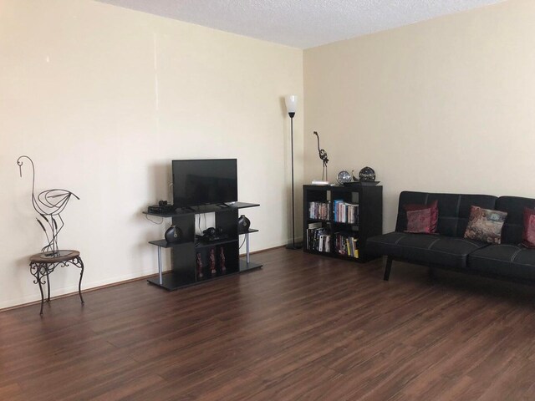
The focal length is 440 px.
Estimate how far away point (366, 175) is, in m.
5.195
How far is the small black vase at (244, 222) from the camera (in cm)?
487.5
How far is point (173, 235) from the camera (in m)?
4.309
